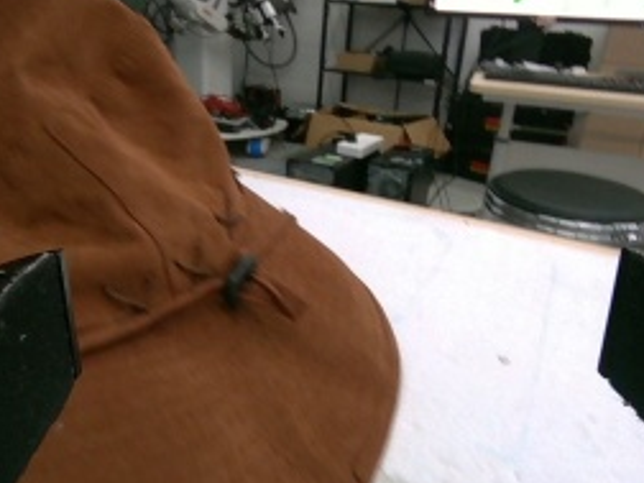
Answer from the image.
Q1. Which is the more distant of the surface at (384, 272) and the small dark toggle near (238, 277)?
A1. Looks like the surface at (384, 272).

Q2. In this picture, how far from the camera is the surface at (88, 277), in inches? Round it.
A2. I'd estimate 7 inches.

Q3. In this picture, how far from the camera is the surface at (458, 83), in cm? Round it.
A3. The depth is 315 centimetres.

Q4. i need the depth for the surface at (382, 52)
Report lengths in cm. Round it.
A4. Approximately 334 centimetres.

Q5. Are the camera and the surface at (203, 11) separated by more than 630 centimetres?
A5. no

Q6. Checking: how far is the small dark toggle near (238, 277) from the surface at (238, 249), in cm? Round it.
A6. approx 3 centimetres

